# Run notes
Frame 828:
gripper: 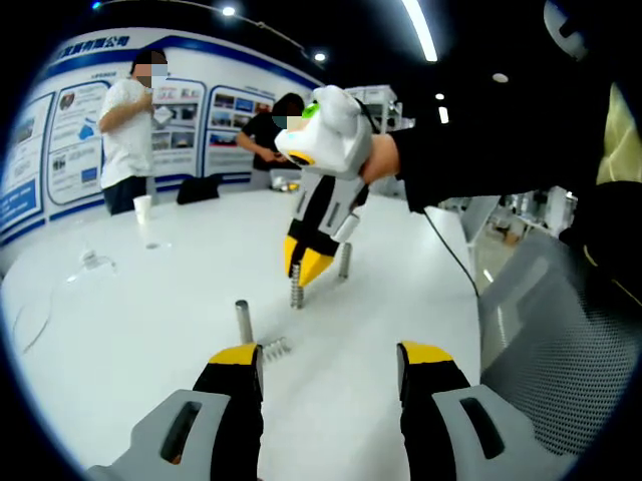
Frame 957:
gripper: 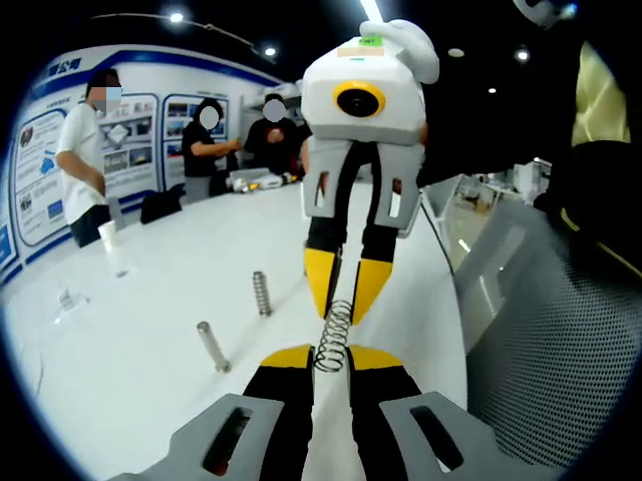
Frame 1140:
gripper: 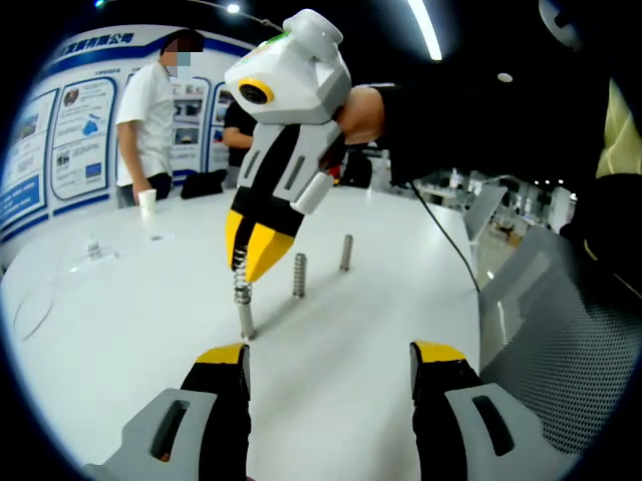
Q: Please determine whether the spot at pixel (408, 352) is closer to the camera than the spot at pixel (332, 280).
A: Yep.
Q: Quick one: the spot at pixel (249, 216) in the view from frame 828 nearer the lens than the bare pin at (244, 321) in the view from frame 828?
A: Nope.
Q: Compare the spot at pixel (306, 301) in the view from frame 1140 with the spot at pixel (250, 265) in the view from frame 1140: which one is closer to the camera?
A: The spot at pixel (250, 265) in the view from frame 1140.
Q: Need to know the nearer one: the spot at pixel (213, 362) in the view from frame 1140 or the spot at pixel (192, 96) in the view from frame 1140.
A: The spot at pixel (213, 362) in the view from frame 1140.
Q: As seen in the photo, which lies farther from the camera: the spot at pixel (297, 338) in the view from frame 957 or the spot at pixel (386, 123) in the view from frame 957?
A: The spot at pixel (297, 338) in the view from frame 957.
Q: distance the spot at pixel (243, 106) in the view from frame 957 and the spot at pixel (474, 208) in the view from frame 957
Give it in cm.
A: 476.8 centimetres.
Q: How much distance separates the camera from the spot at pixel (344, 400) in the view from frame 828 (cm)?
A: 14.5 centimetres.
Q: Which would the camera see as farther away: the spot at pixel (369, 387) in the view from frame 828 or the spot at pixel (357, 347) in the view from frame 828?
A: The spot at pixel (357, 347) in the view from frame 828.
